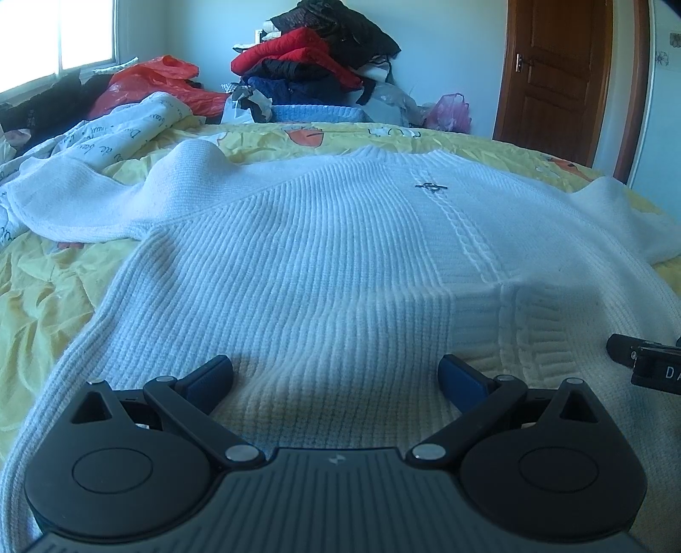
As far as I can tell, the printed quilt at [107, 132] is 398 mm from the camera.
The vector from the sweater at [324, 255] to point [200, 175] has a length of 170 mm.
In this image, the depth of the sweater at [324, 255] is roughly 200 mm.
In camera coordinates, point [291, 229] has a depth of 218 mm.
The camera is separated from point [200, 175] by 278 mm.
Comparing point [482, 132] with point [279, 84], the object at greater depth is point [482, 132].
Point [202, 397] lies at roughly 99 mm from the camera.
From the camera's viewpoint, the closer of point [416, 418] and point [162, 279] is point [416, 418].
